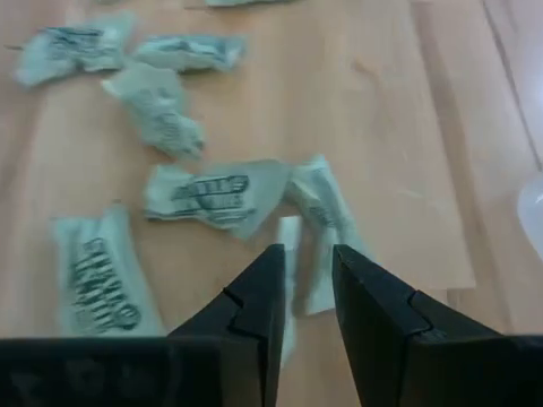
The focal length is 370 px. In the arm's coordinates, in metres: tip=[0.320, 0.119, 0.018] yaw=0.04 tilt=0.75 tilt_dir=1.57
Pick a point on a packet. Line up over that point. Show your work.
Packet: pixel (326, 204)
Where the gripper would land: (307, 282)
Error right in the image ≈ 0.006 m
Error up in the image ≈ 0.028 m
Image right, in the arm's axes = (cos(yaw), sin(yaw)) = (cos(0.04), sin(0.04)) = (0.999, 0.040)
Image up, in the arm's axes = (-sin(yaw), cos(yaw)) = (-0.040, 0.999)
Move = error right * image right + error up * image up = 0.006 * (0.999, 0.040) + 0.028 * (-0.040, 0.999) = (0.005, 0.028) m
Target = tip + move = (0.320, 0.119) + (0.005, 0.028) = (0.325, 0.147) m
Length of the move = sqrt(0.005^2 + 0.028^2) = 0.028 m
Lined up before the move (within 0.02 m)? 0.028 >= 0.02, so no
